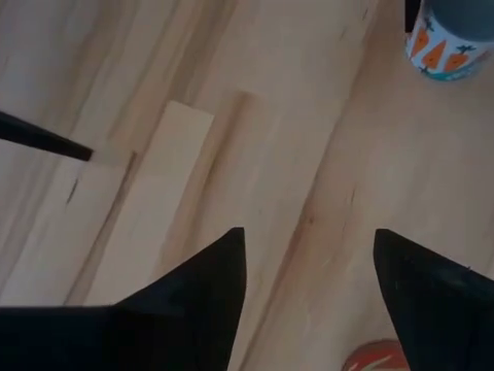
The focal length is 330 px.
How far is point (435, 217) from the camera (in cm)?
24.4
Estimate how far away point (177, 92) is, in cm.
27.5
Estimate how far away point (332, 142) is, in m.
0.257
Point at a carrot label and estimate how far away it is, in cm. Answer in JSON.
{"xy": [446, 57], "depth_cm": 21.5}
